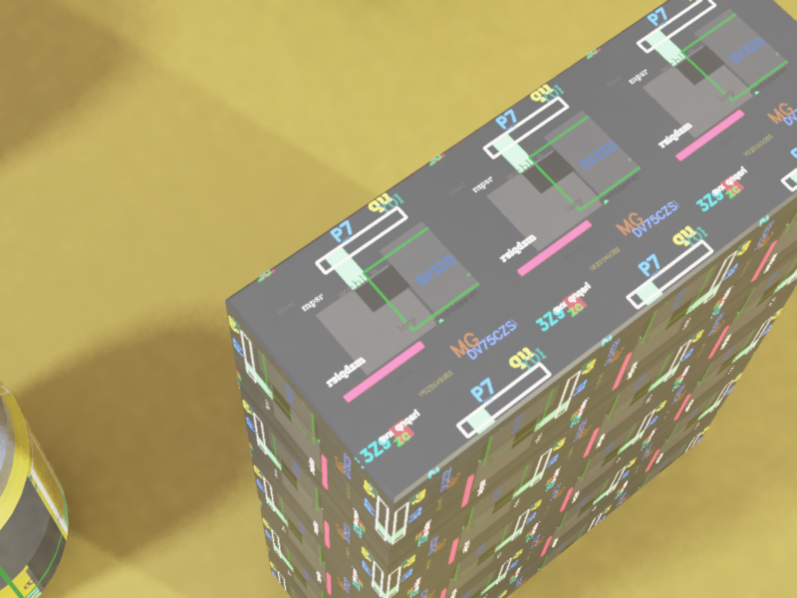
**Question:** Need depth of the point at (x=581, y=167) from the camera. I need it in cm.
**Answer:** 34.7

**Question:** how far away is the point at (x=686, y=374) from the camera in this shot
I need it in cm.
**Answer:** 42.9

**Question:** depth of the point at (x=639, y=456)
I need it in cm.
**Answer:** 48.9

